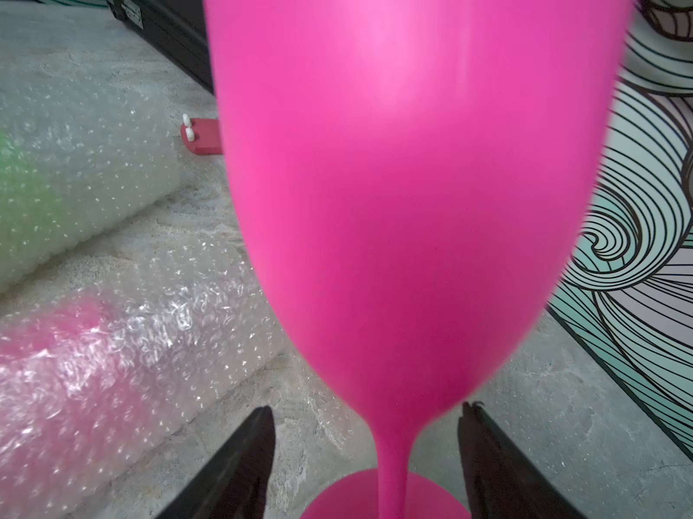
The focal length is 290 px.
which one closer to camera, the surface at <318, 484> or the surface at <270, 412>? surface at <270, 412>
which one closer to camera, the surface at <512, 458> or the surface at <213, 446>? surface at <512, 458>
which one closer to camera, the surface at <58, 196> or the surface at <108, 465>? surface at <108, 465>
Judge whether the surface at <618, 119> lies more than 80 cm away from the camera. No.
how far is it the surface at <213, 446> to the surface at <512, 458>
I need it in centimetres. 20.5
